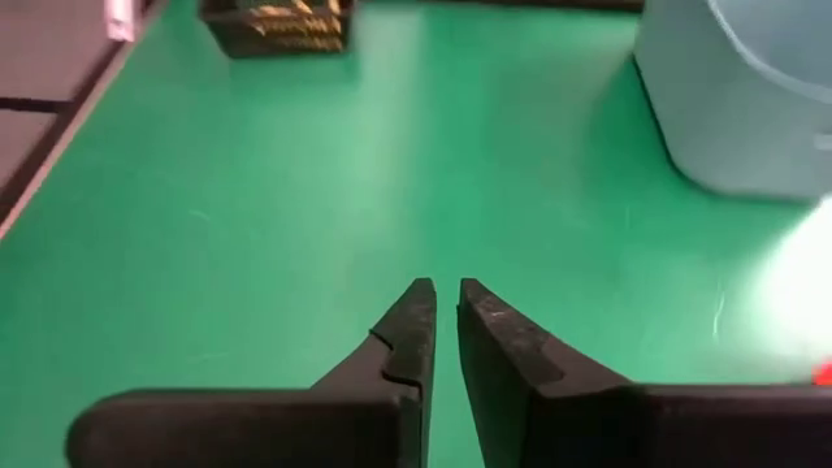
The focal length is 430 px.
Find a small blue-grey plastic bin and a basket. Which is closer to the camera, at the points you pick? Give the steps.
Small blue-grey plastic bin: pixel (732, 53), depth ≈ 31.5 cm
Basket: pixel (258, 27), depth ≈ 42.3 cm
Comparison: 31.5 < 42.3
Closer: small blue-grey plastic bin
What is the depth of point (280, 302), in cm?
29.7
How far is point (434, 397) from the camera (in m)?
0.266
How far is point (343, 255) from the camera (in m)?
0.321
